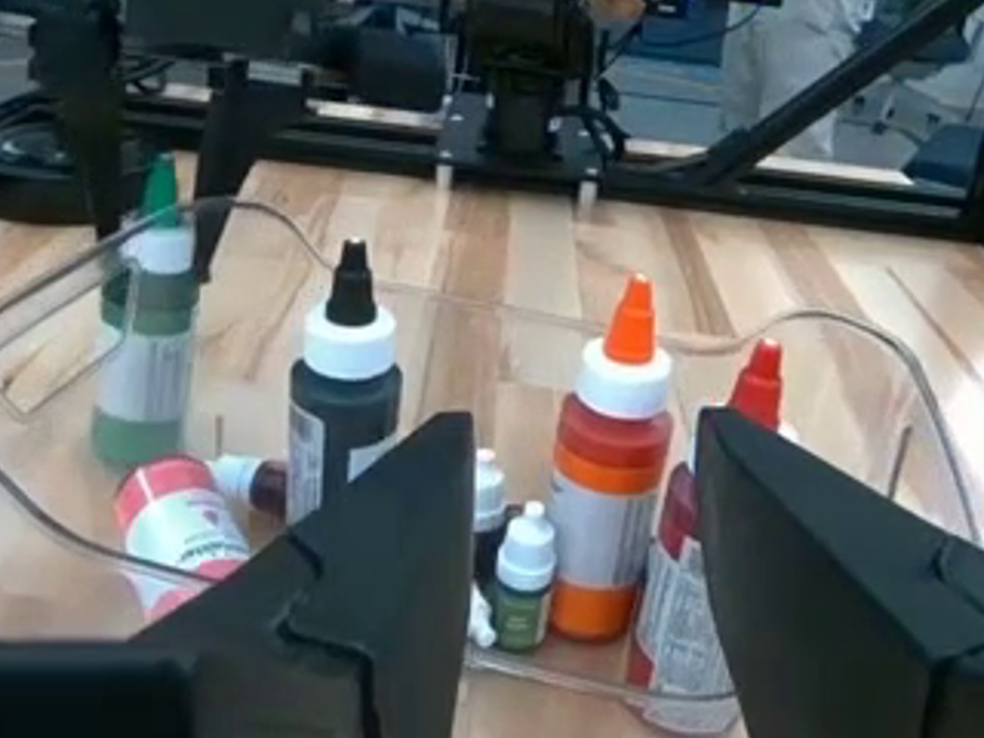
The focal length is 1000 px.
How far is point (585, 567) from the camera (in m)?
0.323
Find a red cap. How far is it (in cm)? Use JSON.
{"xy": [757, 385], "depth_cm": 26.8}
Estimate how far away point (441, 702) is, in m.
0.084
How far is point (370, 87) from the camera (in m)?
0.359
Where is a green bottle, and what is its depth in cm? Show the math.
Pixel: (149, 296)
Edge pixels: (104, 313), (193, 320)
Size in the image = sqrt((193 - 104)**2 + (320 - 313)**2) = 89 px
True size ~ 3.5 cm
Distance = focal length * true size / size in the image = 1000 * 3.5 / 89 = 39.3 cm
